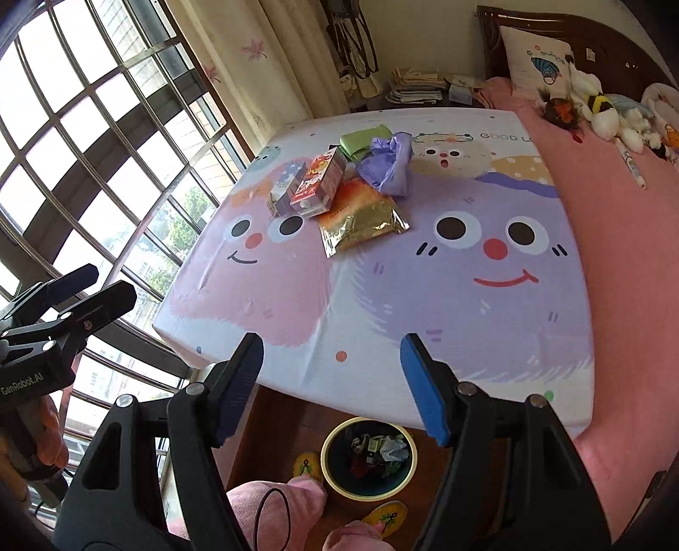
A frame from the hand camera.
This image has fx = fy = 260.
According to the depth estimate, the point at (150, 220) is 0.56 m from the camera.
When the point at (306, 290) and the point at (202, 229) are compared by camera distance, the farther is the point at (202, 229).
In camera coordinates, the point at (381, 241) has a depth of 0.35 m.
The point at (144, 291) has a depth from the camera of 0.58 m.
